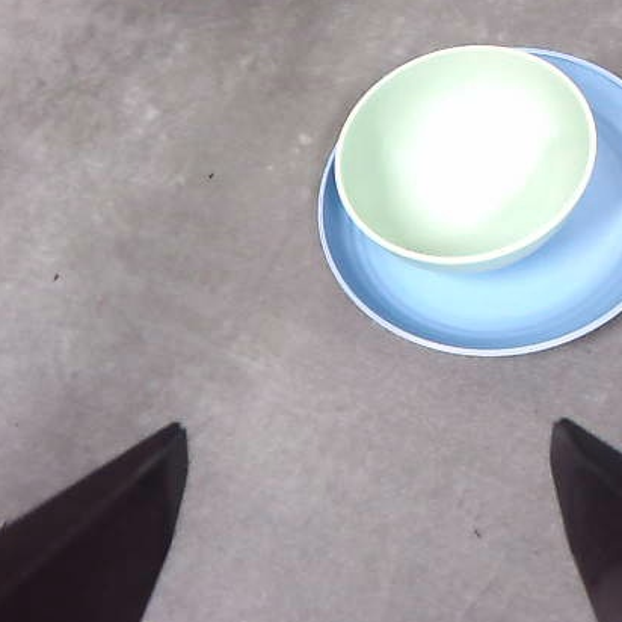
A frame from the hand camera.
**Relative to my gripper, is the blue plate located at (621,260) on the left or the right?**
For the blue plate located at (621,260), it's right.

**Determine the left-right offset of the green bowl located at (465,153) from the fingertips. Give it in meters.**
0.06 meters right, approximately.

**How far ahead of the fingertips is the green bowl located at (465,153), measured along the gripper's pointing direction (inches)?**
About 13 inches.

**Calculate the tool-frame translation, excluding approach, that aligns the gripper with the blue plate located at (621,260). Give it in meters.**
Move 0.14 meters right and 0.05 meters down.

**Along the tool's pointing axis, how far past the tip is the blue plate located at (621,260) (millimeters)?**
242 millimeters ahead.

